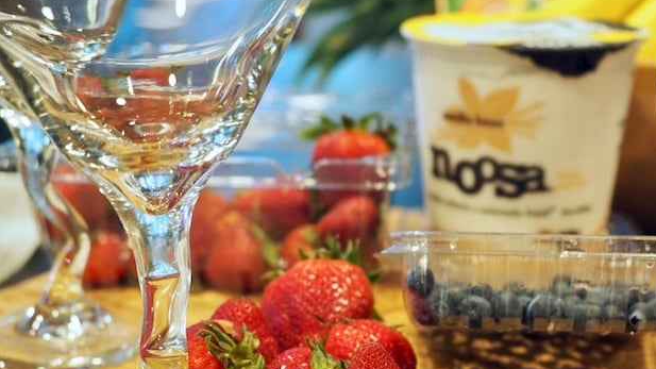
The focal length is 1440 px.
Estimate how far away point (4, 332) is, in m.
0.604
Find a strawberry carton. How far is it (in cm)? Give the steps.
Pixel: (261, 215)
Opposite edges: (56, 240), (407, 180)
Span in the image = √((407 − 56)² + (240 − 180)²) = 356 px
Real span ≈ 16.1 cm
Depth = focal length × real span ÷ span in the image = 1440 × 16.1 ÷ 356 = 65.1 cm
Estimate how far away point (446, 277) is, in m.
0.544
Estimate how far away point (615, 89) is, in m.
0.638
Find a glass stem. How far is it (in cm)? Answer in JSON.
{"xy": [166, 355], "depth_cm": 47.8}
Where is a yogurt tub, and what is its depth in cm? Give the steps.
Pixel: (520, 119)
Opposite edges: (507, 17), (533, 232)
Span in the image = √((533 − 507)² + (232 − 17)²) = 217 px
Real span ≈ 9.7 cm
Depth = focal length × real span ÷ span in the image = 1440 × 9.7 ÷ 217 = 64.4 cm
